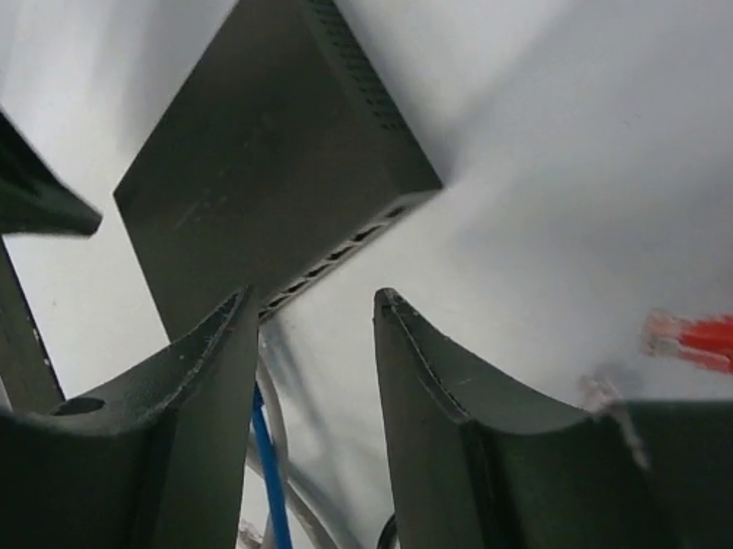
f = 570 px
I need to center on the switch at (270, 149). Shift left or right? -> For alignment with the switch at (270, 149), the direction of travel is left.
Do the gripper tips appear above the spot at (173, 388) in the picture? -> Yes.
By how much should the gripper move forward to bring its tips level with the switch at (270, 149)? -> To be level with the switch at (270, 149), the gripper must still advance 8.0 cm.
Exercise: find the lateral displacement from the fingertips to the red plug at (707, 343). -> In the left-right direction, the red plug at (707, 343) is displaced from the claw by 8.8 cm to the right.
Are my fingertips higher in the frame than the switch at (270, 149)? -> No.
